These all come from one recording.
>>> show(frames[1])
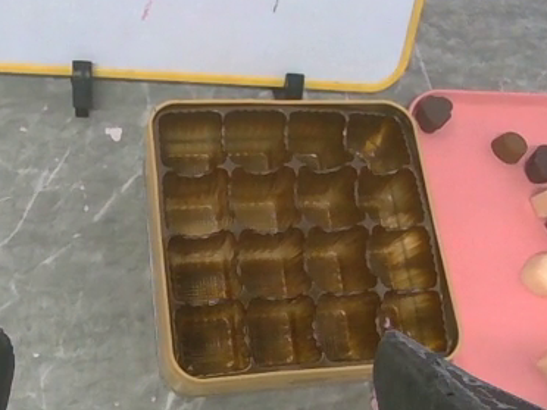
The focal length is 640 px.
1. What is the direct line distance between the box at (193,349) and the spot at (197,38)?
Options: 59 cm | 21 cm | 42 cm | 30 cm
21 cm
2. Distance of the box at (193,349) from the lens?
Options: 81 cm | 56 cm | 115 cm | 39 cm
39 cm
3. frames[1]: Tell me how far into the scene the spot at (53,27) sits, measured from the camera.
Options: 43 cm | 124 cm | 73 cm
43 cm
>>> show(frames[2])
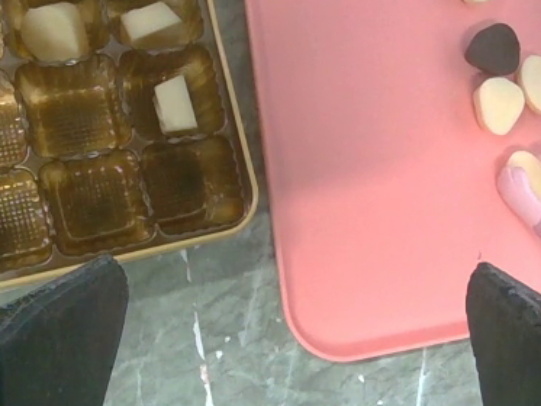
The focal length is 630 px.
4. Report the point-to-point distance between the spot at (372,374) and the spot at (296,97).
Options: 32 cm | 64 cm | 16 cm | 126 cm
16 cm
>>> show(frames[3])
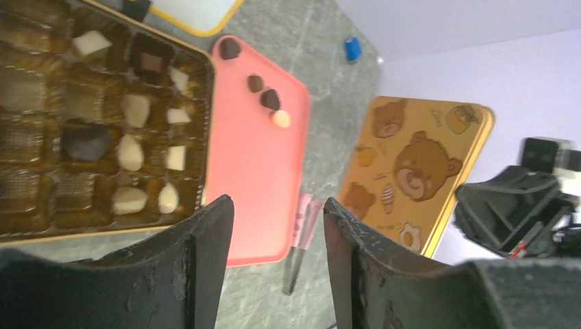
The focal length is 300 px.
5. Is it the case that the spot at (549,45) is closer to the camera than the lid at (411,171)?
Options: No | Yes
No
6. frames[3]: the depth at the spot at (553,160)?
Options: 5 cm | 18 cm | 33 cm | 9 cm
33 cm
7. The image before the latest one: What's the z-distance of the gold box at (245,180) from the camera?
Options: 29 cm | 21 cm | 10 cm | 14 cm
29 cm
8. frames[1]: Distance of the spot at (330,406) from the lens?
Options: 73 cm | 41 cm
41 cm
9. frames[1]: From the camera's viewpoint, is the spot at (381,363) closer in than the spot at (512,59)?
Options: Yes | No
Yes
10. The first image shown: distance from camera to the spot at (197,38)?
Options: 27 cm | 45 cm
45 cm
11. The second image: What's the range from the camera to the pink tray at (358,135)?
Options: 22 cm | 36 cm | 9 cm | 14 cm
36 cm
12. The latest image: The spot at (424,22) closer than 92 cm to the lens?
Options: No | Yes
Yes
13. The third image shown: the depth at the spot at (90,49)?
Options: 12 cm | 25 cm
25 cm
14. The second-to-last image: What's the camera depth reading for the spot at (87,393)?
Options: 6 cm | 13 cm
13 cm
